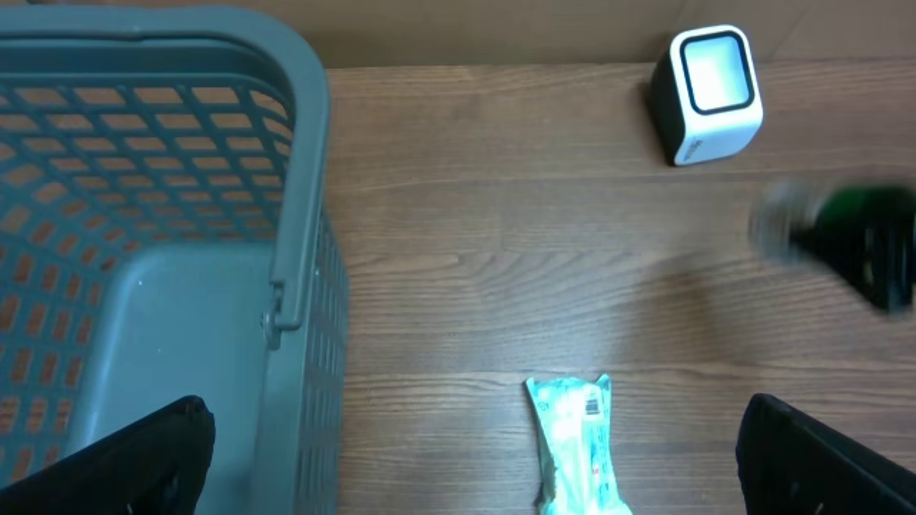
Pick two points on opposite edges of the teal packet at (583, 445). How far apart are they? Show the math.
Real size ≈ 6.4 cm
Endpoints: (538, 451), (609, 443)
Apparent size = √((609 − 538)² + (451 − 443)²) = 71 px
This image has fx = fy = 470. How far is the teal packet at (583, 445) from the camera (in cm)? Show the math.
Distance = focal length × real size / apparent size = 470 × 6.4 / 71 = 42.4 cm
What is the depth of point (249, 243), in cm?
48.1
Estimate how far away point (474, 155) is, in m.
0.54
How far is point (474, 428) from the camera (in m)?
0.44
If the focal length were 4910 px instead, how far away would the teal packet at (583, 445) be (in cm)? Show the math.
Distance = focal length × real size / apparent size = 4910 × 6.4 / 71 = 442.6 cm
